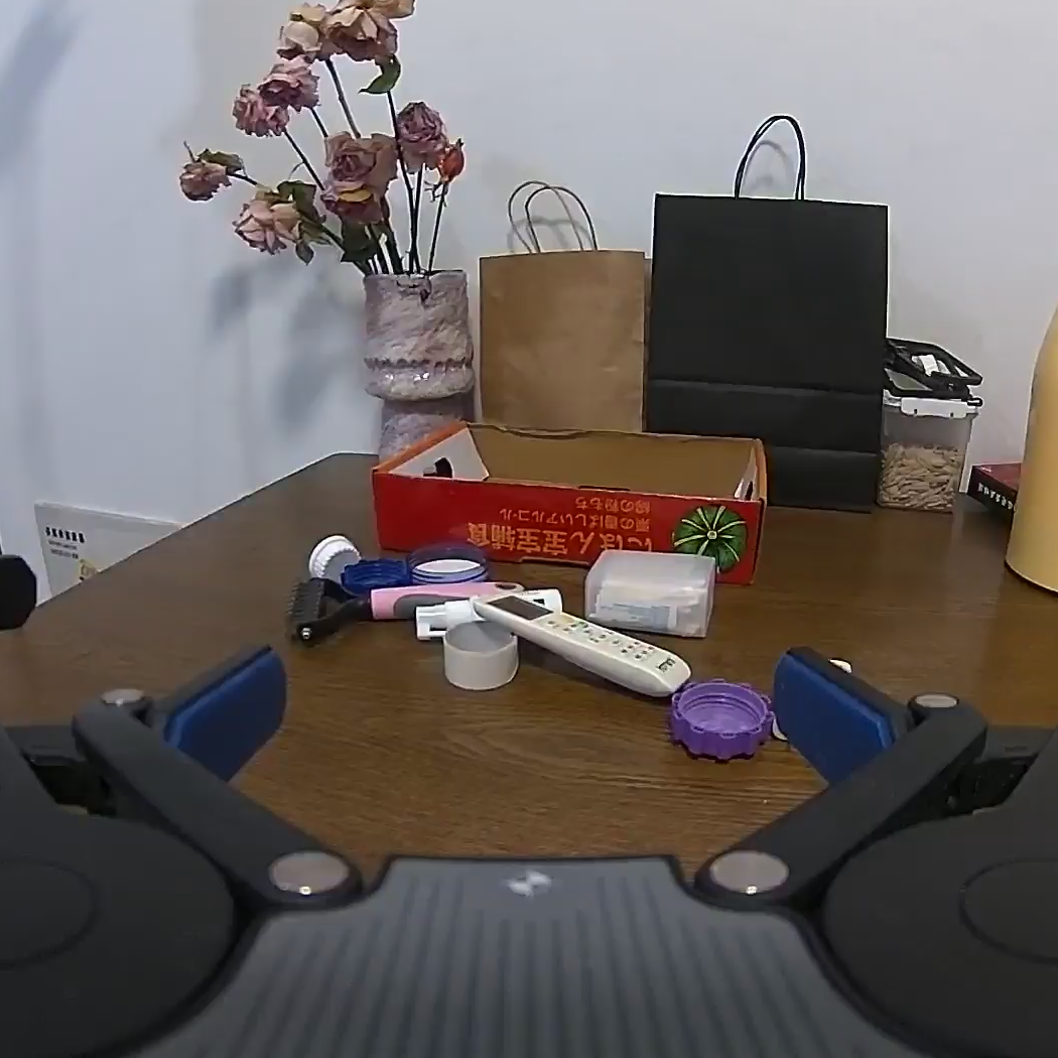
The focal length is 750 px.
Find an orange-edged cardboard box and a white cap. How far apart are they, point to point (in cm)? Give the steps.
Orange-edged cardboard box: at (543, 496), depth ≈ 60.5 cm
White cap: at (482, 651), depth ≈ 43.5 cm
Offset across the image ≈ 9.5 cm
Depth offset = 60.5 - 43.5 = 17.0 cm
Total distance = √(offset across the image² + depth offset²) = √(9.5² + 17.0²) = 19.5 cm
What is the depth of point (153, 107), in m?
1.006
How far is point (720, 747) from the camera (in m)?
0.360
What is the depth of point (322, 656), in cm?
47.5
